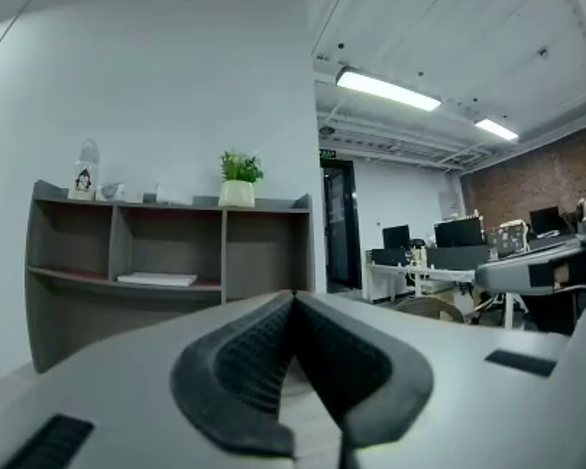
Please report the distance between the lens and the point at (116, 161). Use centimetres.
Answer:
around 55.9 cm
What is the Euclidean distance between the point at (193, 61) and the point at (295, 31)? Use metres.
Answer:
around 0.547 m
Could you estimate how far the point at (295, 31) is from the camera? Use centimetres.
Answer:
around 77.5 cm
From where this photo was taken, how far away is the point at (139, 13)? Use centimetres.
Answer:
around 54.3 cm
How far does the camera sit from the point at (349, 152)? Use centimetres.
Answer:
around 307.4 cm
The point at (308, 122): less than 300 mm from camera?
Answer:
no
